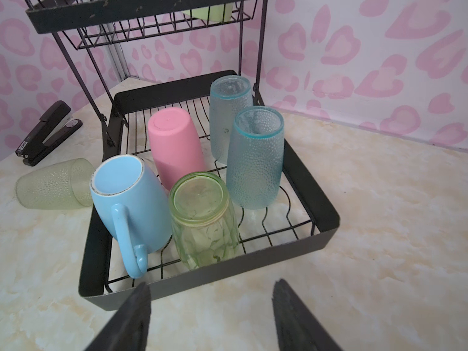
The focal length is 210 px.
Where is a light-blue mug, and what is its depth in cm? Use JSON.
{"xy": [129, 197], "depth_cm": 21.0}
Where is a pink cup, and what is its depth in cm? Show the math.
Location: (177, 152)
Opposite edges: (152, 154), (199, 138)
Apparent span = √((199 - 152)² + (154 - 138)²) = 50 px
Physical span ≈ 6.7 cm
Distance = focal length · physical span / apparent span = 210 · 6.7 / 50 = 28.1 cm
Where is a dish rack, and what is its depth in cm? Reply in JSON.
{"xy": [111, 15], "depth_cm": 20.7}
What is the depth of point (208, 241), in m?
0.21
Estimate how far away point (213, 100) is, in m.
0.30
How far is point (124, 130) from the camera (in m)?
0.50
